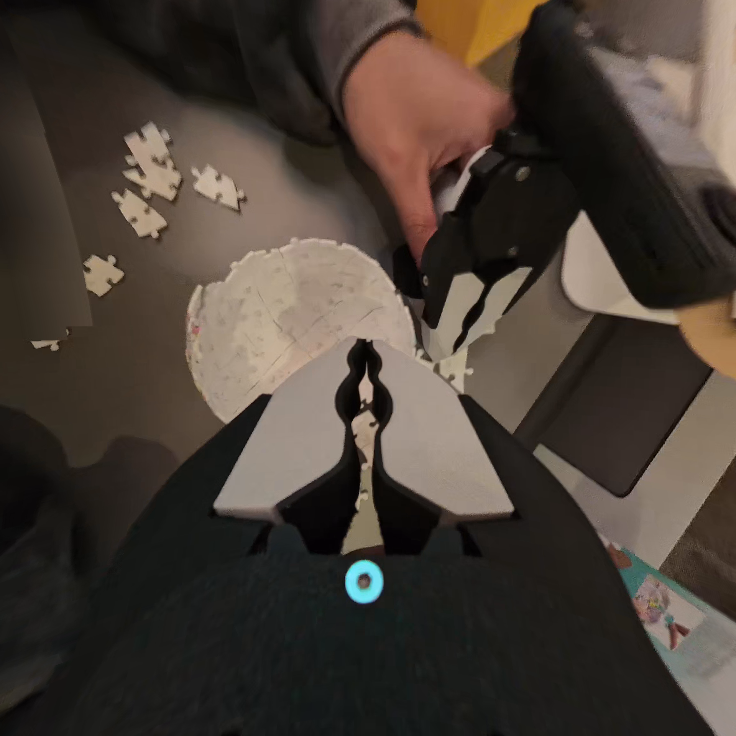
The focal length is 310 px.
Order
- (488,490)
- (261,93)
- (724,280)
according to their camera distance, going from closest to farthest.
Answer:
1. (488,490)
2. (724,280)
3. (261,93)

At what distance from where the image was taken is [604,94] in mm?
102

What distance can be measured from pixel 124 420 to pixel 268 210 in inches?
8.36

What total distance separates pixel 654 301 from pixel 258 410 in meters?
0.130

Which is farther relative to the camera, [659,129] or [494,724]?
[659,129]

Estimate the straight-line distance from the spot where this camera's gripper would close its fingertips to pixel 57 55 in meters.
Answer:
0.367

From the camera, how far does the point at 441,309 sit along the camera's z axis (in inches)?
7.36

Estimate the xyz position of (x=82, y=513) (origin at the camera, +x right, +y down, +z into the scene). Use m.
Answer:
(-0.235, 0.120, 0.254)

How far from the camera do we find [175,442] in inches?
10.14

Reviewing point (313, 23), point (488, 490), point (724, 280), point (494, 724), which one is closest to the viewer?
point (494, 724)

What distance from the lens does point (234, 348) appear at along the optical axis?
22.1 cm

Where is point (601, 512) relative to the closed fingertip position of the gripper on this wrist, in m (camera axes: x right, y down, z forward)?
(0.209, 0.139, 0.133)

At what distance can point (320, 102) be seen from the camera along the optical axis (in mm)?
205

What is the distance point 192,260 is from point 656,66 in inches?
17.40

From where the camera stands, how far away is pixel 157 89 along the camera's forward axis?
256 mm

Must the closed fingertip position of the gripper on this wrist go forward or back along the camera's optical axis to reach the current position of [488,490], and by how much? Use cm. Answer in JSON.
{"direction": "back", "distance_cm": 7.6}

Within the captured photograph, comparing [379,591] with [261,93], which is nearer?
[379,591]

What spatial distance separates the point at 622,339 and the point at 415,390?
27.9 centimetres

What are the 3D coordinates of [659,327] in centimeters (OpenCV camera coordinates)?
(26.2, -3.6, 27.7)

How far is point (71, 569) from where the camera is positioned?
0.249 metres

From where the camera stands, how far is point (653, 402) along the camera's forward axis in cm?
27.7

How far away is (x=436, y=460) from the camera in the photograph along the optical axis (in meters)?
0.074

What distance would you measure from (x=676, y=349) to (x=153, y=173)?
1.563ft

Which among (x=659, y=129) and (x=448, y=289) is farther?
(x=448, y=289)

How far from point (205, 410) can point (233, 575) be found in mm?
239

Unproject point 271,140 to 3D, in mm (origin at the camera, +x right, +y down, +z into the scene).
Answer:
(-82, -192, 261)

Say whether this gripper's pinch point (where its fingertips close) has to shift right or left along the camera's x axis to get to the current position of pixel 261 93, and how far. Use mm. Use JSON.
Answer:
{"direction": "left", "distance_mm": 72}
